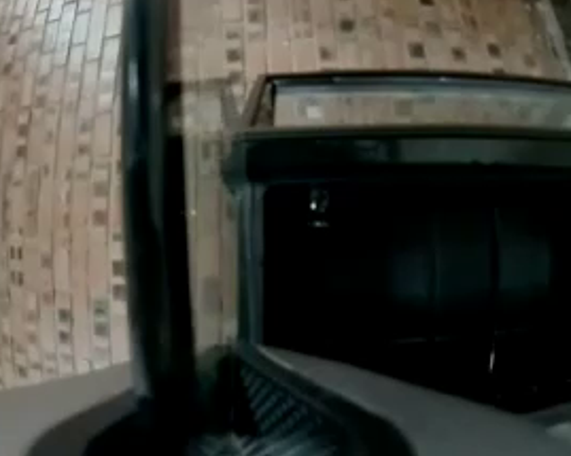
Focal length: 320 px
Which is nearest the camera out of the spot at pixel (22, 56) and the spot at pixel (264, 75)?
[a] the spot at pixel (264, 75) [b] the spot at pixel (22, 56)
=> [a]
I want the one farther from the camera, the spot at pixel (88, 20) or the spot at pixel (448, 109).
[a] the spot at pixel (88, 20) [b] the spot at pixel (448, 109)
=> [a]
Tell me how far it is between the spot at pixel (7, 272) and the spot at pixel (88, 20).
[a] 827 millimeters [b] 2622 millimeters [c] 465 millimeters [d] 1473 millimeters
=> [a]
What's the camera's distance to the spot at pixel (102, 1)?
[a] 494 millimeters [b] 738 millimeters
=> [b]
nearer the camera? the spot at pixel (381, 92) or the spot at pixel (7, 272)
[a] the spot at pixel (381, 92) [b] the spot at pixel (7, 272)
=> [a]
Now find how far the spot at pixel (381, 92) is from the spot at pixel (102, 1).
[a] 863 millimeters [b] 3022 millimeters [c] 5657 millimeters [d] 1615 millimeters
=> [a]
